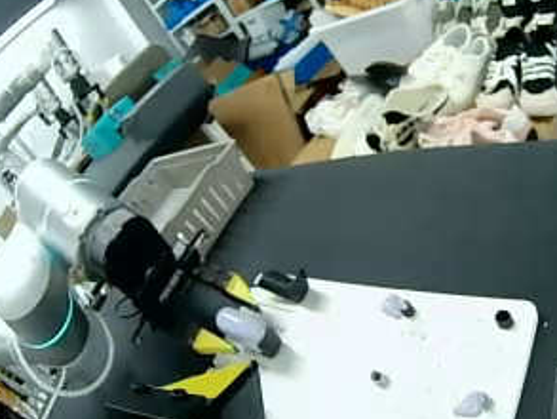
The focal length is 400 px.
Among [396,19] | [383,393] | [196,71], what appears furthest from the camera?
[196,71]

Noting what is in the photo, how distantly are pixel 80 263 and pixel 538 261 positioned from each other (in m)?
0.423

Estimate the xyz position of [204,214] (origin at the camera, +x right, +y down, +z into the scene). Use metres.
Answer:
(-0.109, 0.006, 0.581)

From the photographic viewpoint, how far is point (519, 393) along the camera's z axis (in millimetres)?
200

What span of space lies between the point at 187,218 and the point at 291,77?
1723mm

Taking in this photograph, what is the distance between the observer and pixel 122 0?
446.2 cm

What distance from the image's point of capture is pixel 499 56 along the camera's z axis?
785mm

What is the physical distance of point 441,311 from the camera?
0.277 metres

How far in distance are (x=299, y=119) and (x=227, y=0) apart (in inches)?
110.68

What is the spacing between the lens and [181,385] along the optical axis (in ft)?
0.296

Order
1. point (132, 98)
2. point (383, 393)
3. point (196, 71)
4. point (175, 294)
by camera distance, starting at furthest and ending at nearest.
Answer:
point (132, 98) > point (196, 71) > point (175, 294) > point (383, 393)

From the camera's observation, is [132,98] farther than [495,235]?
Yes

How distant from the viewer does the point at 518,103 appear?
717 millimetres

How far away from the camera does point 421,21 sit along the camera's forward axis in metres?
1.074

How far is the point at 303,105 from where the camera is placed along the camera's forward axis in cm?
191.4

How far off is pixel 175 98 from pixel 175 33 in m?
3.907

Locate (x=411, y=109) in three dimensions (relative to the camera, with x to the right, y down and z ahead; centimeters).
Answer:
(27.7, -21.8, 80.9)

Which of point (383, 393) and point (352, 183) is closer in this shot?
point (383, 393)

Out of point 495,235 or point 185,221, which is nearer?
point 495,235

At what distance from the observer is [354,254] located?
39.2cm

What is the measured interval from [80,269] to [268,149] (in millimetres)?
1455

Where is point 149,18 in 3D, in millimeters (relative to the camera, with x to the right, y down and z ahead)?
(-1882, -2441, 4738)

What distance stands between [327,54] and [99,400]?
218.8 centimetres
